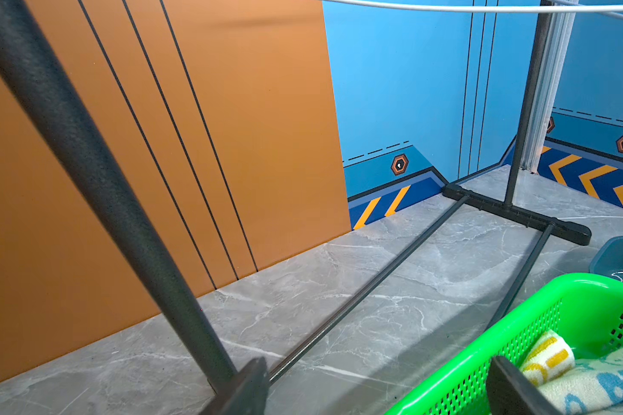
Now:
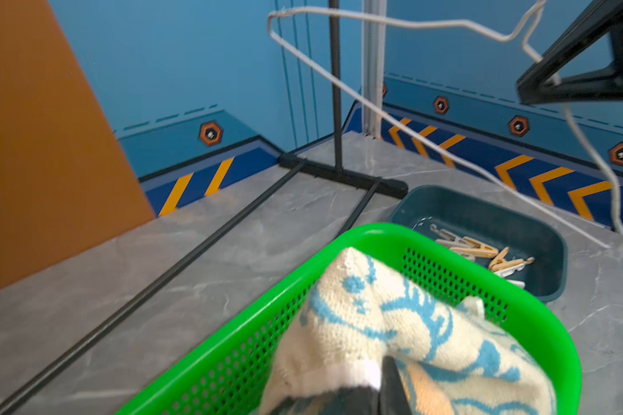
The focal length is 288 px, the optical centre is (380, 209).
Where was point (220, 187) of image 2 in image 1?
[396, 210]
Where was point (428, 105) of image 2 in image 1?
[609, 143]
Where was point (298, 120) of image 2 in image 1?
[464, 154]
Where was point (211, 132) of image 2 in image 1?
[400, 163]
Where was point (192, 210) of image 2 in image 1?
[377, 228]
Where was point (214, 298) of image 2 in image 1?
[411, 311]
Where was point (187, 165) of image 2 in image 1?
[379, 190]
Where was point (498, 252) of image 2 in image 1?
out of view
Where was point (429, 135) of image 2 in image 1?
[603, 175]
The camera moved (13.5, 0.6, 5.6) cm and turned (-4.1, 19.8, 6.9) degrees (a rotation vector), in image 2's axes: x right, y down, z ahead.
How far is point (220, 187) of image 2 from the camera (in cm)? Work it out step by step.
Same point in image 1: (396, 210)
Lens distortion: small
With the camera's turn undone = (396, 210) rotated by (4.1, -19.8, -6.9) degrees = (293, 193)
Parallax in x = 293 - 220 = 73 px
Pixels from centre = 293 - 380 = -87 px
Depth = (focal length * move right - pixels from centre * move ahead) / parallax = (288 * 13.5 - (-87) * 5.6) / 73 = (3888 - (-487.2)) / 73 = 4375.2 / 73 = 59.9 cm
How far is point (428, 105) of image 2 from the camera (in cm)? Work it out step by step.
Same point in image 1: (609, 143)
Lens distortion: small
With the camera's turn undone = (609, 143) rotated by (4.1, -19.8, -6.9) degrees = (472, 117)
Parallax in x = 472 - 428 = 44 px
Pixels from centre = 472 - 380 = 92 px
Depth = (focal length * move right - pixels from centre * move ahead) / parallax = (288 * 13.5 - 92 * 5.6) / 44 = (3888 - 515.2) / 44 = 3372.8 / 44 = 76.7 cm
